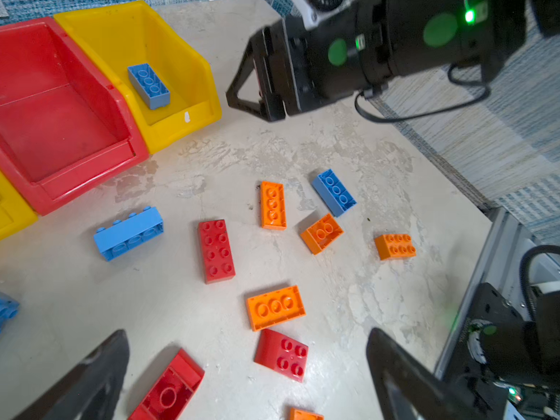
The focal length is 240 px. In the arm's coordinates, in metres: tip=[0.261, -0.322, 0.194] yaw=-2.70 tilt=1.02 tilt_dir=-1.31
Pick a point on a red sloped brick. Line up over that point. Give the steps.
Red sloped brick: at (281, 354)
Spot straight below the gripper: (201, 346)
Error right in the image ≈ 0.078 m
Error up in the image ≈ -0.008 m
Image right, in the arm's axes = (cos(yaw), sin(yaw)) = (cos(-2.70), sin(-2.70)) = (-0.904, -0.427)
Image up, in the arm's axes = (-sin(yaw), cos(yaw)) = (0.427, -0.904)
Move = error right × image right + error up × image up = 0.078 × (-0.904, -0.427) + (-0.008) × (0.427, -0.904) = (-0.074, -0.026) m
Goal = tip + move = (0.261, -0.322) + (-0.074, -0.026) = (0.187, -0.348) m
Distance to move = √((-0.074)² + (-0.026)²) = 0.078 m
Lined up already (within 0.02 m)? 0.078 ≥ 0.02, so no
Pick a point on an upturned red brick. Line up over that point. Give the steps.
Upturned red brick: at (166, 388)
Spot straight below the gripper: (201, 346)
Error right in the image ≈ -0.029 m
Error up in the image ≈ -0.029 m
Image right, in the arm's axes = (cos(yaw), sin(yaw)) = (cos(-2.70), sin(-2.70)) = (-0.904, -0.427)
Image up, in the arm's axes = (-sin(yaw), cos(yaw)) = (0.427, -0.904)
Move = error right × image right + error up × image up = -0.029 × (-0.904, -0.427) + (-0.029) × (0.427, -0.904) = (0.014, 0.039) m
Goal = tip + move = (0.261, -0.322) + (0.014, 0.039) = (0.275, -0.283) m
Distance to move = √(0.014² + 0.039²) = 0.041 m
Lined up already (within 0.02 m)? 0.041 ≥ 0.02, so no
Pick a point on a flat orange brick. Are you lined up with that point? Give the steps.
Flat orange brick: at (275, 306)
Spot straight below the gripper: (201, 346)
Error right in the image ≈ 0.078 m
Error up in the image ≈ 0.036 m
Image right, in the arm's axes = (cos(yaw), sin(yaw)) = (cos(-2.70), sin(-2.70)) = (-0.904, -0.427)
Image up, in the arm's axes = (-sin(yaw), cos(yaw)) = (0.427, -0.904)
Move = error right × image right + error up × image up = 0.078 × (-0.904, -0.427) + 0.036 × (0.427, -0.904) = (-0.055, -0.066) m
Goal = tip + move = (0.261, -0.322) + (-0.055, -0.066) = (0.206, -0.388) m
Distance to move = √((-0.055)² + (-0.066)²) = 0.086 m
Lined up (within 0.02 m)? 0.086 ≥ 0.02, so no
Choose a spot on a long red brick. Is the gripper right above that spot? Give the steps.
Long red brick: at (216, 250)
Spot straight below the gripper: (201, 346)
Error right in the image ≈ 0.007 m
Error up in the image ≈ 0.087 m
Image right, in the arm's axes = (cos(yaw), sin(yaw)) = (cos(-2.70), sin(-2.70)) = (-0.904, -0.427)
Image up, in the arm's axes = (-sin(yaw), cos(yaw)) = (0.427, -0.904)
Move = error right × image right + error up × image up = 0.007 × (-0.904, -0.427) + 0.087 × (0.427, -0.904) = (0.031, -0.082) m
Goal = tip + move = (0.261, -0.322) + (0.031, -0.082) = (0.292, -0.404) m
Distance to move = √(0.031² + (-0.082)²) = 0.088 m
Lined up (within 0.02 m)? 0.088 ≥ 0.02, so no
